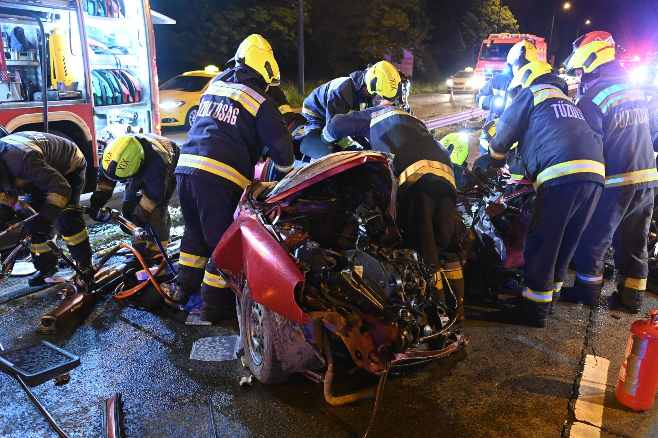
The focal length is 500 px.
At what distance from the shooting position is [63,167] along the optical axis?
481 centimetres

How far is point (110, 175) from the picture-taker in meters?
4.33

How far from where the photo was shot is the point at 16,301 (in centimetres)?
422

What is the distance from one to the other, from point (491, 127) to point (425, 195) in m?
2.80

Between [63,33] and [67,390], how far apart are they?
16.2 ft

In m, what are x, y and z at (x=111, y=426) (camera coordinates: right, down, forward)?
(-1.16, 1.11, 2.67)

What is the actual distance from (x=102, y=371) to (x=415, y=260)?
7.02 feet

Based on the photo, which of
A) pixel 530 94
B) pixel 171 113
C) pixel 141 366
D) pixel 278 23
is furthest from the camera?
pixel 278 23

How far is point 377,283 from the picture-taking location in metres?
2.62

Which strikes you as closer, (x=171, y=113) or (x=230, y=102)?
(x=230, y=102)

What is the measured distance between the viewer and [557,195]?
3.87 meters

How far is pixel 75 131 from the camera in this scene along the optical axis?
21.4 feet

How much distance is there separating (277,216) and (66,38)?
494 cm

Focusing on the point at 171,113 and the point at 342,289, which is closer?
the point at 342,289

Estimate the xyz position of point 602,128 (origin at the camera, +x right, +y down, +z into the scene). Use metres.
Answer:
(2.36, -0.78, 4.32)

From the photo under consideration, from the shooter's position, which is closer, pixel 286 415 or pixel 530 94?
pixel 286 415

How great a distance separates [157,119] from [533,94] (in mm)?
5717

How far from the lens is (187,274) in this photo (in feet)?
13.6

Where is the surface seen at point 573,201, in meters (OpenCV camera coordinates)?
(1.88, -0.13, 3.85)

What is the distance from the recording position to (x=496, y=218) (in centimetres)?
438

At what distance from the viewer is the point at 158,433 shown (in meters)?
2.69

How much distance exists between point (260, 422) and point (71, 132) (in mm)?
5284

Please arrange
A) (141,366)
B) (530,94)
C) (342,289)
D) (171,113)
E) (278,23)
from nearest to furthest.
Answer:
(342,289) → (141,366) → (530,94) → (171,113) → (278,23)
